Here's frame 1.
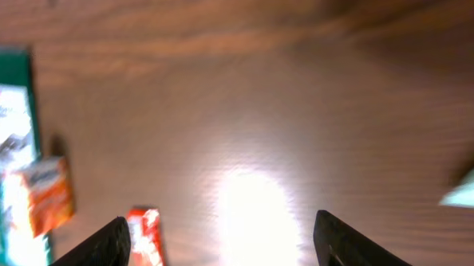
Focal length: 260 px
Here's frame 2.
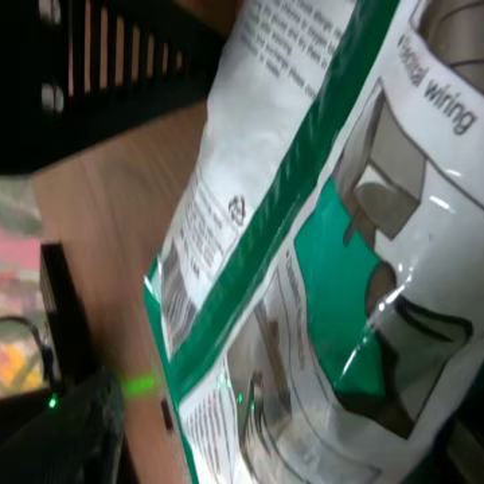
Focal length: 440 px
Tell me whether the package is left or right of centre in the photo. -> right
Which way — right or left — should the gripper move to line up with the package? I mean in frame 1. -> left
